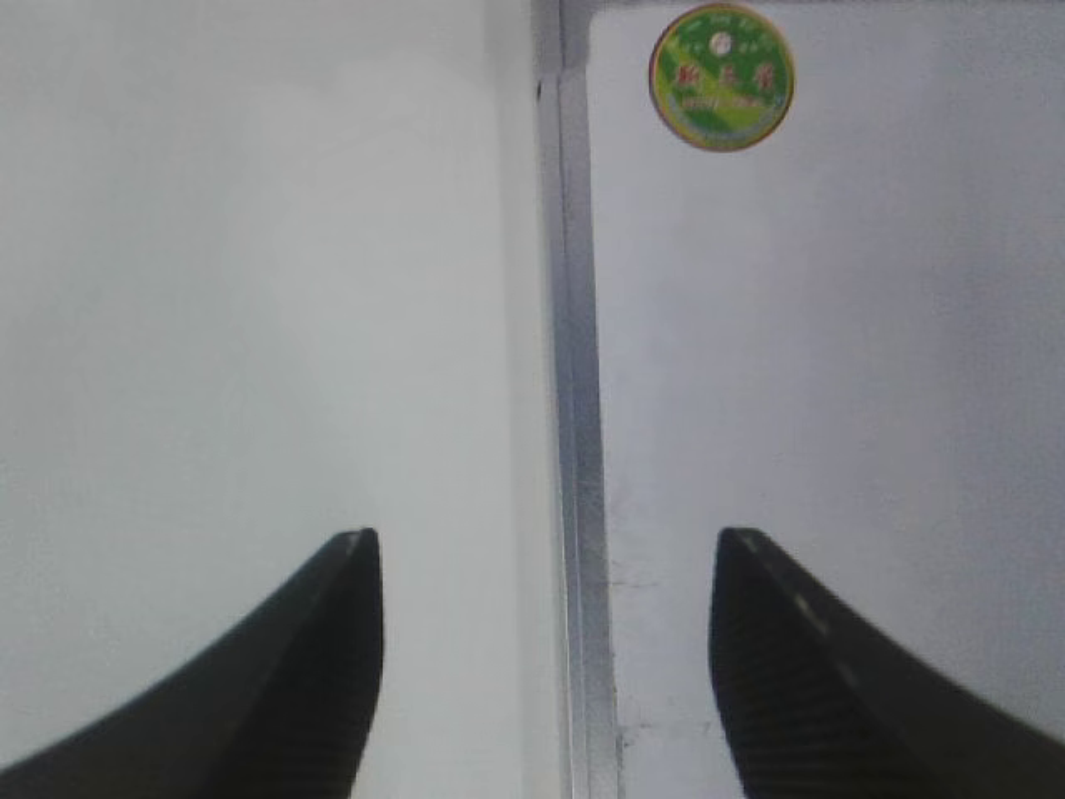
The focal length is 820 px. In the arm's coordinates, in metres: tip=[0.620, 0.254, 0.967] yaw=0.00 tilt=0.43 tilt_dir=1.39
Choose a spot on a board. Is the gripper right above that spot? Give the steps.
Board: at (250, 332)
Where the gripper would land: (500, 484)
Error right in the picture ≈ -0.090 m
Error up in the picture ≈ 0.054 m
Picture right, in the arm's axes = (cos(yaw), sin(yaw)) = (cos(0.00), sin(0.00)) = (1.000, 0.000)
Picture up, in the arm's axes = (-sin(yaw), cos(yaw)) = (0.000, 1.000)
Move = error right × picture right + error up × picture up = -0.090 × (1.000, 0.000) + 0.054 × (0.000, 1.000) = (-0.090, 0.054) m
New position = tip + move = (0.620, 0.254) + (-0.090, 0.054) = (0.530, 0.308) m
Distance to move = √((-0.090)² + 0.054²) = 0.105 m
Lined up (within 0.02 m)? 0.105 ≥ 0.02, so no
